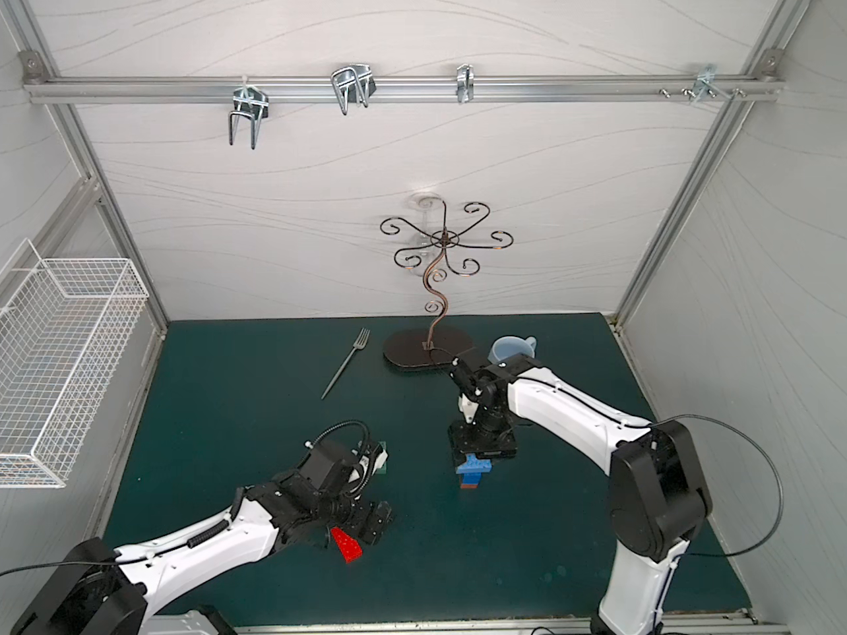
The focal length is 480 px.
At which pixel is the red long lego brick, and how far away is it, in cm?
(351, 549), 85.6 cm
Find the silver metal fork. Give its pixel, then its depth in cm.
(364, 335), 119.0 cm
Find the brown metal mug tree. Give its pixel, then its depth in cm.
(418, 348), 116.9 cm
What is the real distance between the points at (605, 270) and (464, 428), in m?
0.618
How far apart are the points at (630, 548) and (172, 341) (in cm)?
107.5
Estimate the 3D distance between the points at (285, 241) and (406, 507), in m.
0.650
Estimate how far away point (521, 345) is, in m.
1.104
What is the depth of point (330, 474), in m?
0.647
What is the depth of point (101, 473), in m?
0.995
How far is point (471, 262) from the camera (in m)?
0.877
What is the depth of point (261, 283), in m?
1.229
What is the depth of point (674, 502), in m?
0.514
